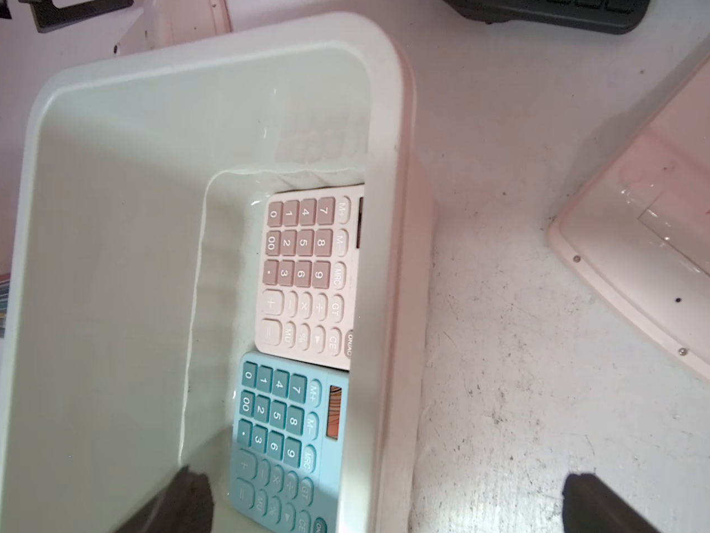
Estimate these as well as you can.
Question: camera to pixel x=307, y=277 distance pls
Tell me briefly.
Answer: Roughly 0.270 m from the viewpoint.

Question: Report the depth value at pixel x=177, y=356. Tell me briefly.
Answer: It's roughly 0.294 m from the lens.

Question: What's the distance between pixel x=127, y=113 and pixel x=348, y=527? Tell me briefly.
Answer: Looks like 0.233 m.

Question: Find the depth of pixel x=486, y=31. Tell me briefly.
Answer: Around 0.259 m.

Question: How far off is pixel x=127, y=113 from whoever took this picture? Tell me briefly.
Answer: Depth: 0.232 m.

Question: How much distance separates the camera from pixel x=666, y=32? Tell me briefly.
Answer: About 0.209 m from the camera.

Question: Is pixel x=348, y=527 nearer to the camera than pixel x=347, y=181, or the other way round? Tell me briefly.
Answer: That would be pixel x=348, y=527.

